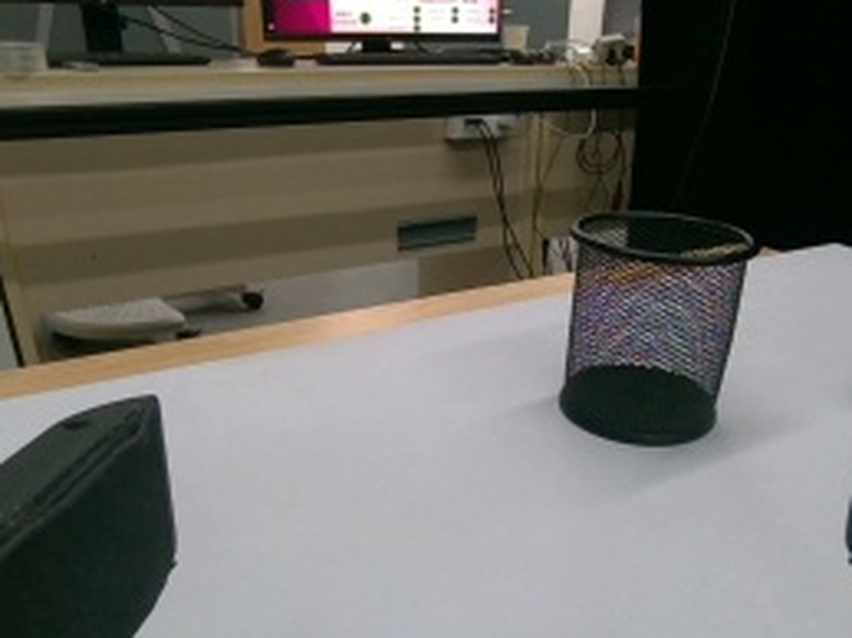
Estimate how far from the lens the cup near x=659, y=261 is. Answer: about 31.4 cm
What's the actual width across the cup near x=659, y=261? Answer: about 7.7 cm
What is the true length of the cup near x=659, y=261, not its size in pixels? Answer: about 12.4 cm
